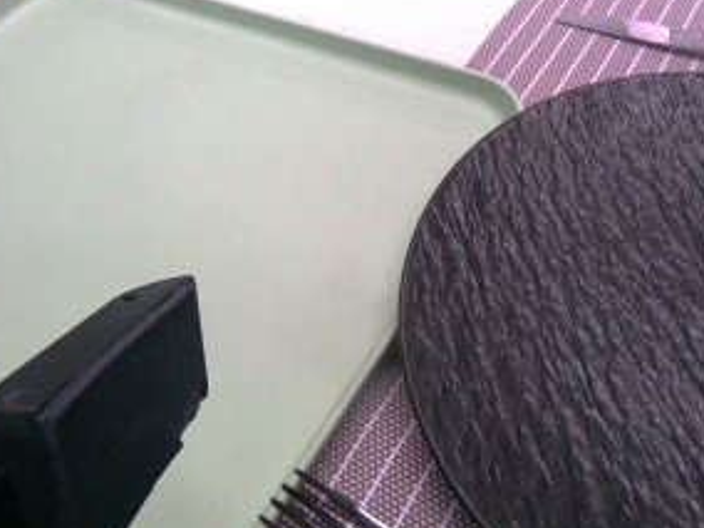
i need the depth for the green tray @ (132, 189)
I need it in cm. 27.6 cm.
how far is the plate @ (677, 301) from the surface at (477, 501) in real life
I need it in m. 0.096 m.
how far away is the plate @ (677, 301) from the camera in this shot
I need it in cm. 17.1 cm.
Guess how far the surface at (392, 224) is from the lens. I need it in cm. 23.0 cm.
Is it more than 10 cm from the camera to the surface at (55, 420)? Nope.
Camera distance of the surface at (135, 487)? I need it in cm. 7.6 cm.
